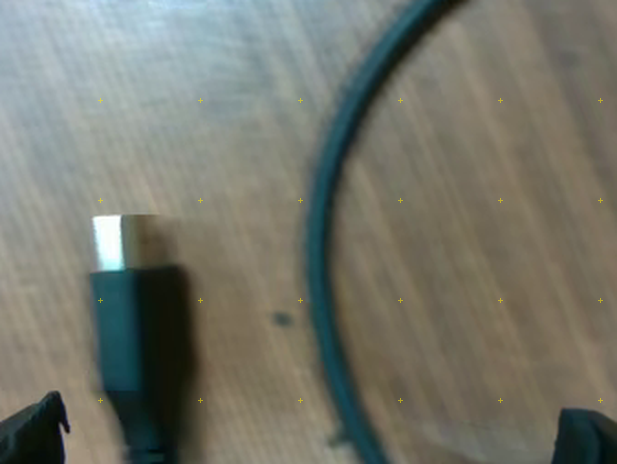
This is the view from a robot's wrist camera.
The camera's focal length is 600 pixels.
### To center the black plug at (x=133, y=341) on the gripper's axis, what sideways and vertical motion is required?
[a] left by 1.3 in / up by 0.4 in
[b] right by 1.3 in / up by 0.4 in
a

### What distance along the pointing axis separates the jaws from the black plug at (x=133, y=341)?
0.5 in

